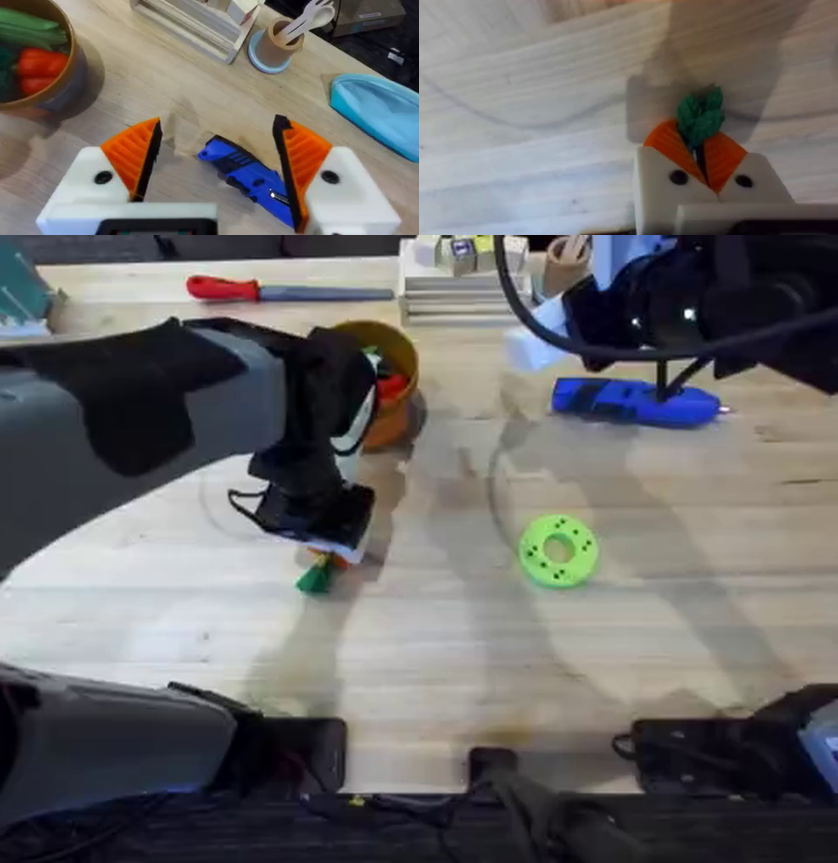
Tell me the distance between the camera and the tan cup located at [278, 42]. Measure in cm. Answer in JSON.
Answer: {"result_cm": 35}
Tell me the distance between the camera and the spot at [39, 46]. Measure in cm. Answer in JSON.
Answer: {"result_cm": 28}
Tell me the distance between the camera and the spot at [187, 139]. Measure in cm. Answer in JSON.
Answer: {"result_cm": 36}
Tell me the distance between the camera and the spot at [351, 194]. Measure in cm. Answer in JSON.
Answer: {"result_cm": 11}
